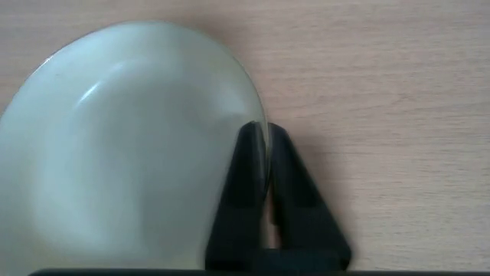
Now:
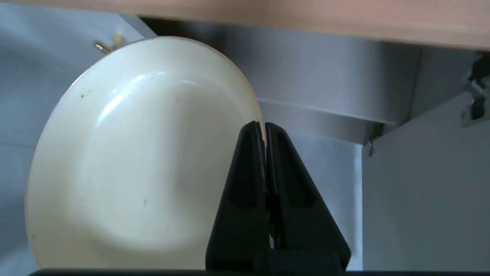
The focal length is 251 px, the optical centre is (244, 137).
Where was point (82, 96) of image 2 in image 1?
moved
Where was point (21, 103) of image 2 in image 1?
out of view
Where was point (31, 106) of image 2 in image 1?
out of view
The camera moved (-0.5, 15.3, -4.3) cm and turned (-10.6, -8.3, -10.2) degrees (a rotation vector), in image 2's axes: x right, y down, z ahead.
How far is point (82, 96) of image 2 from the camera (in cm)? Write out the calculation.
Same point in image 1: it moved, so can't triangulate
Estimated depth: about 16.6 cm
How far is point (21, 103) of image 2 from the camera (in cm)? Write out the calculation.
Same point in image 1: out of view, so can't triangulate
Estimated depth: about 58.2 cm
